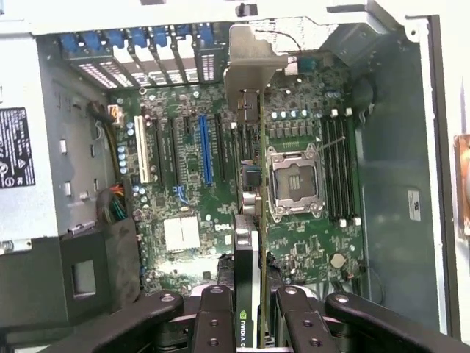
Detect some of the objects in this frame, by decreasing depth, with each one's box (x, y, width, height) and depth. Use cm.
1. black RAM slot: [329, 119, 13, 100]; 39.7 cm
2. black RAM slot: [342, 117, 15, 99]; 39.7 cm
3. black RAM slot: [322, 118, 14, 103]; 39.5 cm
4. black RAM slot: [335, 118, 15, 100]; 39.4 cm
5. silver CPU socket: [267, 143, 58, 80]; 39.4 cm
6. green motherboard: [112, 60, 252, 234]; 38.5 cm
7. black RAM slot: [214, 113, 12, 69]; 38.3 cm
8. blue PCIe slot: [199, 115, 14, 70]; 38.0 cm
9. black RAM slot: [169, 118, 12, 67]; 37.9 cm
10. black RAM slot: [154, 121, 11, 65]; 37.8 cm

